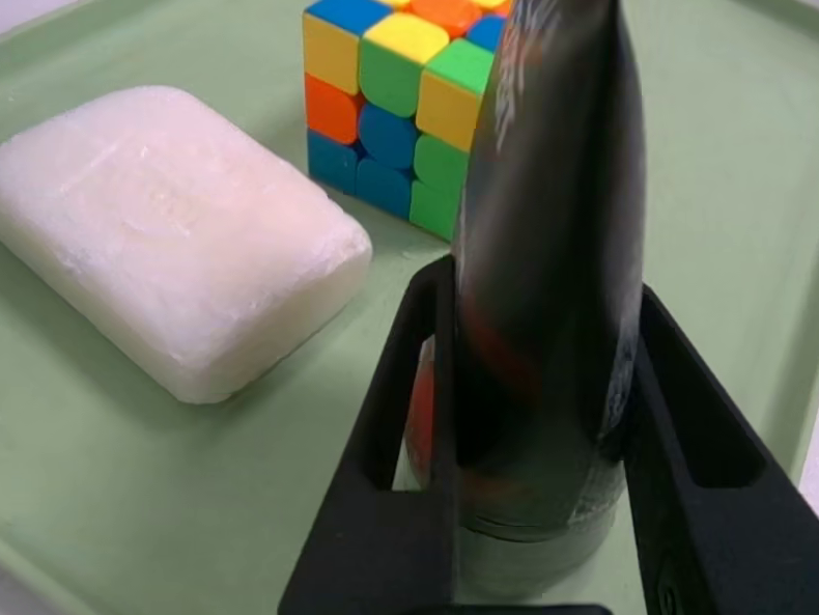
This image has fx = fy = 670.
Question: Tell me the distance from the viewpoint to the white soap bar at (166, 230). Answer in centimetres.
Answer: about 15.4 cm

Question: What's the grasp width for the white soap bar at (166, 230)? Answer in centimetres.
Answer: about 8.5 cm

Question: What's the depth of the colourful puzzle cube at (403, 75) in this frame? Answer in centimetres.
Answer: about 16.9 cm

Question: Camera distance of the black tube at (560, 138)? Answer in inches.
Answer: about 3.0 in

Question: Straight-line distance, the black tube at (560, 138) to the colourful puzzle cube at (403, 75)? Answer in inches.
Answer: about 4.1 in

